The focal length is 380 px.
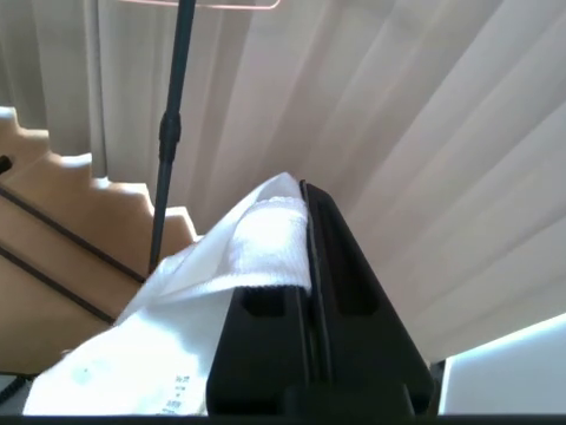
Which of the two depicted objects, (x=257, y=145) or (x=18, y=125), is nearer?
(x=257, y=145)

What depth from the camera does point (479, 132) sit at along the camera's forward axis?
78.7 centimetres

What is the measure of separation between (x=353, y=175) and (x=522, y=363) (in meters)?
0.697

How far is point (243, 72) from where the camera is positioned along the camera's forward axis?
91.4cm

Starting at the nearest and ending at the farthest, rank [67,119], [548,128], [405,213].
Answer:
[548,128]
[405,213]
[67,119]

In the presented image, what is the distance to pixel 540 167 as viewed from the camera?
30.87 inches

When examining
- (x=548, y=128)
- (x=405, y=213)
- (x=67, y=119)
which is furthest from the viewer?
(x=67, y=119)

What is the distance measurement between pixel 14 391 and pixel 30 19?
998 millimetres

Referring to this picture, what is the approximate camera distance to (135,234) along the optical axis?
1355 millimetres

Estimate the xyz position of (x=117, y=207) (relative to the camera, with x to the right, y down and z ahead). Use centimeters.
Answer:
(-61.2, -1.9, 139.6)

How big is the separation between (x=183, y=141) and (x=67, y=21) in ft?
1.458

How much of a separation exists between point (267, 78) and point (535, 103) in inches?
21.93

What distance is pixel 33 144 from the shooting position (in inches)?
56.38

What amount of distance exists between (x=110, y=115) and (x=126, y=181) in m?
0.316

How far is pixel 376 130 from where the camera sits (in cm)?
89.4

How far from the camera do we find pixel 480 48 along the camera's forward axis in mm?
687

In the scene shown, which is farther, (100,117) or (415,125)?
(100,117)

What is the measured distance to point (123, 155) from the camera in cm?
130.6

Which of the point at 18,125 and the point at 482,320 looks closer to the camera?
the point at 482,320

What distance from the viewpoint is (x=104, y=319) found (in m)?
1.142

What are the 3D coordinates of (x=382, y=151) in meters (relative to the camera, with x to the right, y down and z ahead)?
(0.235, -0.142, 0.913)

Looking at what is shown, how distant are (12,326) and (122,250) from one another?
381 millimetres

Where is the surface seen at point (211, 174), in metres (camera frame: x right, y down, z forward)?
(-0.222, -0.119, 1.196)
